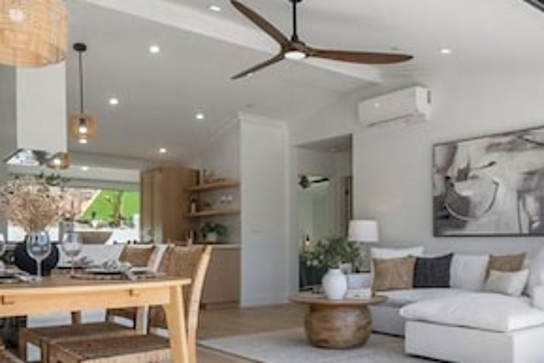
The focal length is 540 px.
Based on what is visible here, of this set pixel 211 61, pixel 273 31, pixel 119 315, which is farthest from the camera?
pixel 211 61

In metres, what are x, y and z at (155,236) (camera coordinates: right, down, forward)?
(-1.90, 0.96, 9.24)

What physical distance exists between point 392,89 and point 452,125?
1.03 m

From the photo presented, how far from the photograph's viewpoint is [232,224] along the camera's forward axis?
825cm

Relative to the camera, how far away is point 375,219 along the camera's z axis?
7.05m

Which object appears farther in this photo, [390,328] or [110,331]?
[390,328]

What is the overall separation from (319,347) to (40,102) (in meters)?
3.34

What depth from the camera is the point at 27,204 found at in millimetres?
2978

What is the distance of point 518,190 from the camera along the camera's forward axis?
17.7ft

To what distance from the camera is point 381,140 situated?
710cm

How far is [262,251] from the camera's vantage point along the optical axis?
26.4 ft

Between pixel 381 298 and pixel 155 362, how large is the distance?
260cm

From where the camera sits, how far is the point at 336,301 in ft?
14.4

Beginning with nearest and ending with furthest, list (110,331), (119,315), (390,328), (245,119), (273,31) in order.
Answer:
(110,331) < (119,315) < (273,31) < (390,328) < (245,119)

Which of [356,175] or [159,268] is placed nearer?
[159,268]

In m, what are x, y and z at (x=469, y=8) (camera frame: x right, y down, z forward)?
(1.63, -1.38, 4.53)

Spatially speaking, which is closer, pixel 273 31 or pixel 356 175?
pixel 273 31

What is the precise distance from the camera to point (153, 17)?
5.28m

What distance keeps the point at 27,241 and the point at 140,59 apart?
13.5ft

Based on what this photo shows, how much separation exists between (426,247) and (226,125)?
3.58m

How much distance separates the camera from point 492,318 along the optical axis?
11.6 feet

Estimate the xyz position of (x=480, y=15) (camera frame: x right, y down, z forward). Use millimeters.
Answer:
(1760, -1354, 4623)

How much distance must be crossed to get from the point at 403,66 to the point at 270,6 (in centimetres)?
210
